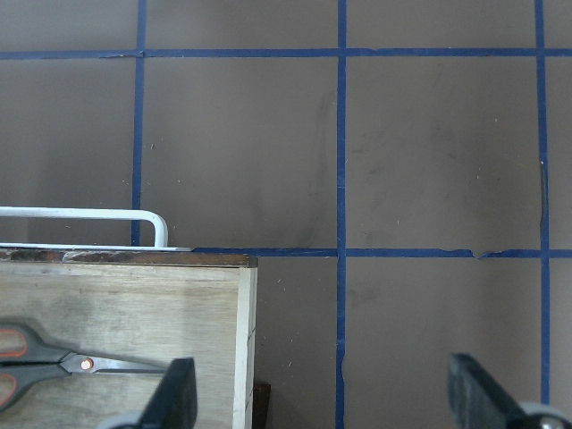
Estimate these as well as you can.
Seen from my wrist camera, is the handle located at (138, 216) above or below my line, and how far? Report lengths in cm. A rough figure will do.
4cm up
depth from camera for the handle located at (138, 216)
Report lengths in cm. A rough figure will do.
About 34cm
What is the lateral distance, with direction, from the gripper tips to the handle located at (138, 216)? Report lengths in cm. A rough figure will do.
14cm left
